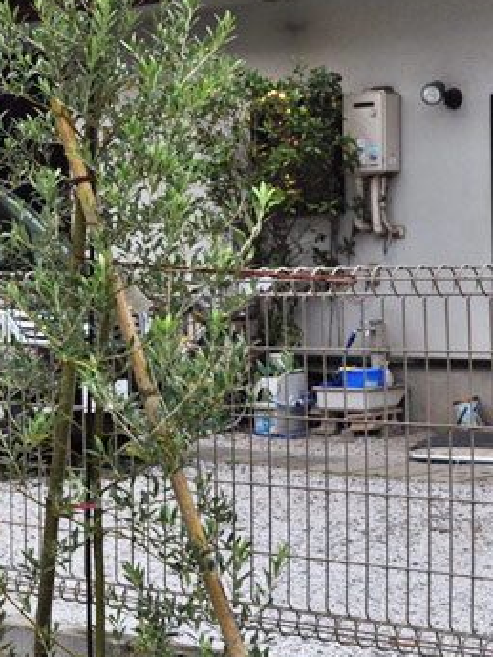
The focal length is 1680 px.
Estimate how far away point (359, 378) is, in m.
3.733
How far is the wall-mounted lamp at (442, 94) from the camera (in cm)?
1075.8
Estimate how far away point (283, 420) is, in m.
3.918
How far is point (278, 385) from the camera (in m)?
3.734
